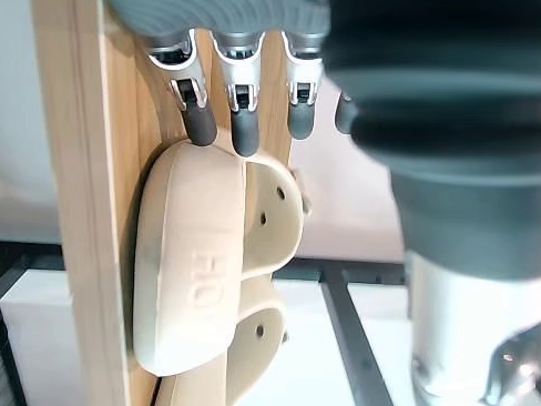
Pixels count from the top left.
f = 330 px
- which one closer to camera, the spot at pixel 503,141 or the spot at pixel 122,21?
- The spot at pixel 503,141
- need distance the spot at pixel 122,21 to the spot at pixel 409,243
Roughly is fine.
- ~0.08 m
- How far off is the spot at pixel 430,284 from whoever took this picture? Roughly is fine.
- ~0.07 m
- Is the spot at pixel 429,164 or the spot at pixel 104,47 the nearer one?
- The spot at pixel 429,164
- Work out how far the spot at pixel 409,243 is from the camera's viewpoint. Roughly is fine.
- ~0.07 m
